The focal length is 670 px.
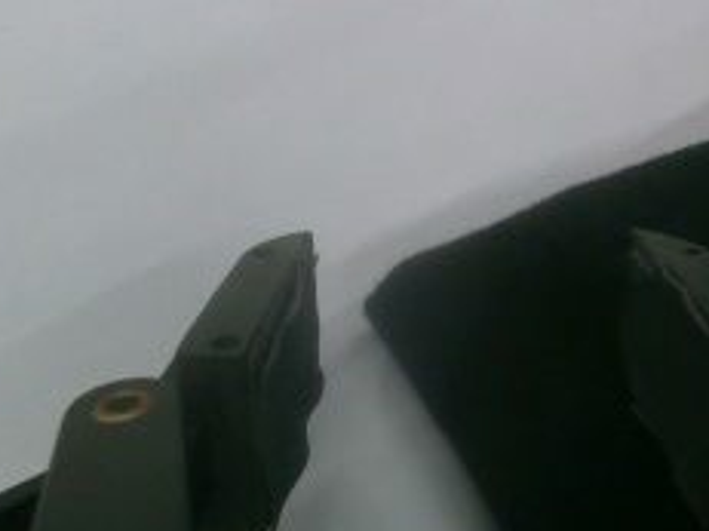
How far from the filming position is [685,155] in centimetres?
14.0

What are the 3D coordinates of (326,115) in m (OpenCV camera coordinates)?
(-0.006, -0.034, 0.151)

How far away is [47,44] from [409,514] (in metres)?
0.128

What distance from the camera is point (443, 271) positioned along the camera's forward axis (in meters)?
0.109

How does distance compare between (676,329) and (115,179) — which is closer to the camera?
(676,329)

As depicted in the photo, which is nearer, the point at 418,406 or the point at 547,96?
the point at 418,406

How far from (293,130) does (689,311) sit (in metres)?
0.095

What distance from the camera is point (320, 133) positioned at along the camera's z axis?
148 mm

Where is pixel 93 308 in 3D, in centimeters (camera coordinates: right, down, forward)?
(-4.7, 0.8, 12.4)

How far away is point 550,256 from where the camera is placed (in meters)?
0.113

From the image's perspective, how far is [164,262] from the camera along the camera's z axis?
13.0 cm

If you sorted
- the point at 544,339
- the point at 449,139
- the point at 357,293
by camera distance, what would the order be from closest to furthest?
the point at 544,339
the point at 357,293
the point at 449,139

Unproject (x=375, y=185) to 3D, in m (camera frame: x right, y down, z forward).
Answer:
(0.005, -0.017, 0.143)

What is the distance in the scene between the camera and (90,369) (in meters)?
0.119

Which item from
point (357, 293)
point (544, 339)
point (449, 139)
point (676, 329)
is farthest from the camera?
point (449, 139)

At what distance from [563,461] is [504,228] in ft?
0.137

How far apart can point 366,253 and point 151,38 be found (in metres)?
0.075

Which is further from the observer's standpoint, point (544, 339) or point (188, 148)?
point (188, 148)

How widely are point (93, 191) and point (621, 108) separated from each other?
0.123 meters

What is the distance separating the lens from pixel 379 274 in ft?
0.433

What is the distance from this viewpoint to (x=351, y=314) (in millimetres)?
119

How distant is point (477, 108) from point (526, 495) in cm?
9.5

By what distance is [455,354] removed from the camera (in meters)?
0.101
